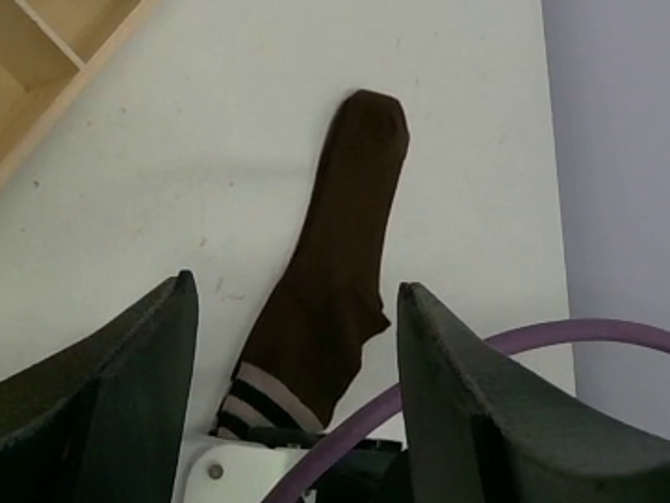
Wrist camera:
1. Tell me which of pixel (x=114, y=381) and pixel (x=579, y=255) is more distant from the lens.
pixel (x=579, y=255)
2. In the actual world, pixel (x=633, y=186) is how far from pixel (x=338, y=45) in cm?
42.4 centimeters
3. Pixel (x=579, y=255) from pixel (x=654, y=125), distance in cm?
16.3 centimeters
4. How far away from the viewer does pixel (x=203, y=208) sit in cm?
41.9 centimeters
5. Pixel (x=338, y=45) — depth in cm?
51.9 centimeters
